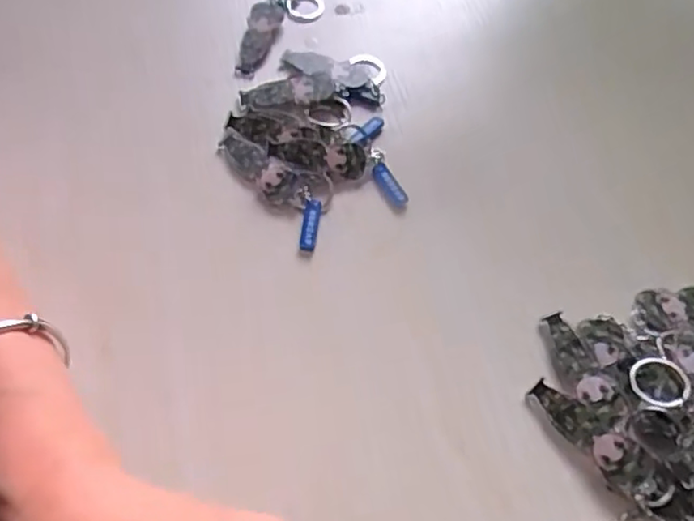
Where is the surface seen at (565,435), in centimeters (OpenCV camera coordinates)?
(10.1, 8.1, 30.2)

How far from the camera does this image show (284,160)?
1.147 ft

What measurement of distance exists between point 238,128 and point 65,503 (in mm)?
236

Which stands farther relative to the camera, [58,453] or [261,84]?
[261,84]

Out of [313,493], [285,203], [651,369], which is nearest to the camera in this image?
[313,493]

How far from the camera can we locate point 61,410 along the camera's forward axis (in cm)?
21.5

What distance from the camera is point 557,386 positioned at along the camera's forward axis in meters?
0.310

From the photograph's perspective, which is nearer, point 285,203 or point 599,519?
point 599,519

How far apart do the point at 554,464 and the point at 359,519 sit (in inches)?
3.66

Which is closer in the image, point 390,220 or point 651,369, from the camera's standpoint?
point 651,369

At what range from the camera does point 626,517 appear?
28.8 cm

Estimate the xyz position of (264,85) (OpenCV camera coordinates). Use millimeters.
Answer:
(-52, -110, 385)

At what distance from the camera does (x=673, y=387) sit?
12.07 inches

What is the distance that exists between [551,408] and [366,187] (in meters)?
0.151

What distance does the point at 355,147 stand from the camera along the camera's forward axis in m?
0.359

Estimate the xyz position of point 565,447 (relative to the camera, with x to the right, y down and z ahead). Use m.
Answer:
(0.100, 0.086, 0.300)

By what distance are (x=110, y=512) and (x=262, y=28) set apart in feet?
1.035

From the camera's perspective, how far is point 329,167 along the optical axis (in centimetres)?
35.6

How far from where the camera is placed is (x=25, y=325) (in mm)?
237

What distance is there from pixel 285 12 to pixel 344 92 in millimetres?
81

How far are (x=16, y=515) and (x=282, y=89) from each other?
269mm

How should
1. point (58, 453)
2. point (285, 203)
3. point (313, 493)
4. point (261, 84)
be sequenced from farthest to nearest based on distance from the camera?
point (261, 84) > point (285, 203) > point (313, 493) > point (58, 453)

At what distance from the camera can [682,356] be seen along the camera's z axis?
0.317m
